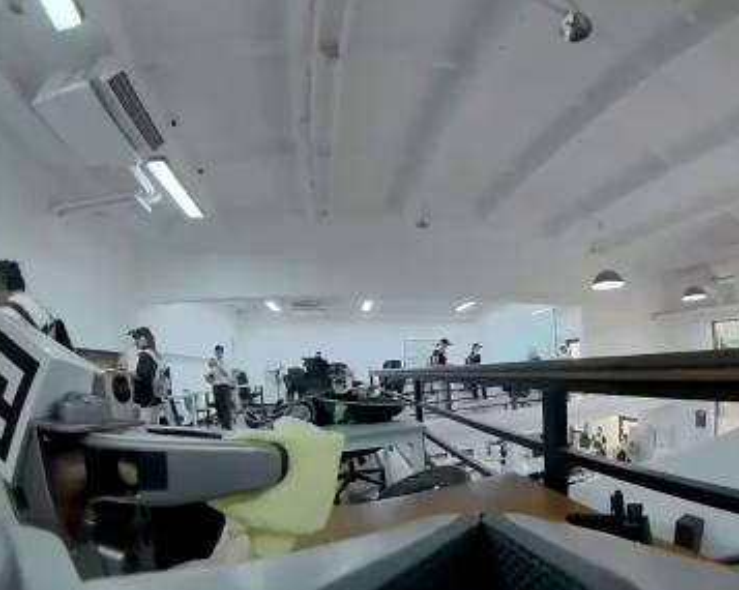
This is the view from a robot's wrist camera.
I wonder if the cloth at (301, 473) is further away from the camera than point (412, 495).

no

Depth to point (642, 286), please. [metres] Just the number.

4.89

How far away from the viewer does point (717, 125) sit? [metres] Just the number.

2.10

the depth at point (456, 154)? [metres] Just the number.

3.94

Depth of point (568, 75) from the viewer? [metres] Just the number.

2.48

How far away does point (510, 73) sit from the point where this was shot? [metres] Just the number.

2.64

